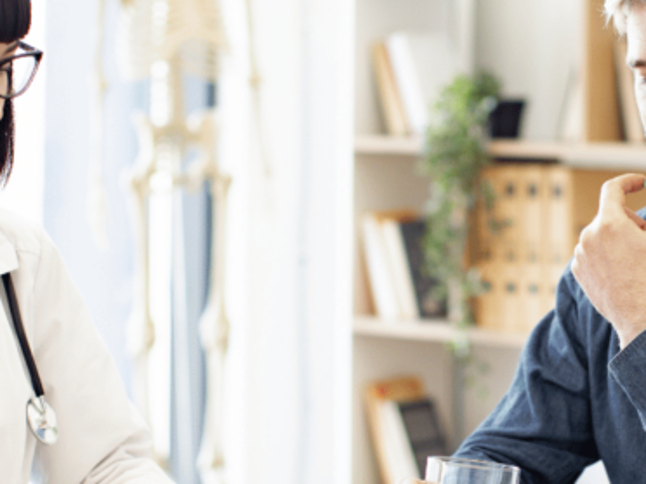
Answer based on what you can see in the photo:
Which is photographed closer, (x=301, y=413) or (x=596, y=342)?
(x=596, y=342)

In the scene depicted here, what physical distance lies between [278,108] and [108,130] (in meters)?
0.51

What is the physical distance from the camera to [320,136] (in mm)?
4535

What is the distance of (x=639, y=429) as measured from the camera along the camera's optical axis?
70.5 inches

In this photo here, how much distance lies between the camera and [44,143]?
3962 millimetres

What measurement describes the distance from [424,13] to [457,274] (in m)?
0.75

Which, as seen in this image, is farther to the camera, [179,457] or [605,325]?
[179,457]

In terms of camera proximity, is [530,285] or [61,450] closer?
[61,450]

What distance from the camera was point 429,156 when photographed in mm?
4048

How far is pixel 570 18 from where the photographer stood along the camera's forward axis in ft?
14.4

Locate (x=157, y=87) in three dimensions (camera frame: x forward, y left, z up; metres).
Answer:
(3.81, 0.37, 0.35)

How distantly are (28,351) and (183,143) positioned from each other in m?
2.00

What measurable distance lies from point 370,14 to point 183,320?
93 centimetres

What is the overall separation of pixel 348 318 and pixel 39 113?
92 cm

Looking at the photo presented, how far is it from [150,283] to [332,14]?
0.93m

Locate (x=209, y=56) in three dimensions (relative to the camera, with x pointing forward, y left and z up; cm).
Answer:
(380, 26, 42)

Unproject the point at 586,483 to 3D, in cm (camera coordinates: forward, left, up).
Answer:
(417, -67, -62)

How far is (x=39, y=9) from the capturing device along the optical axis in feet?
12.9

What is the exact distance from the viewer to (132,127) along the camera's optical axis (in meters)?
4.22

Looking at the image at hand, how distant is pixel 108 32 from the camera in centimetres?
413

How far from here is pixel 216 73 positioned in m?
3.78
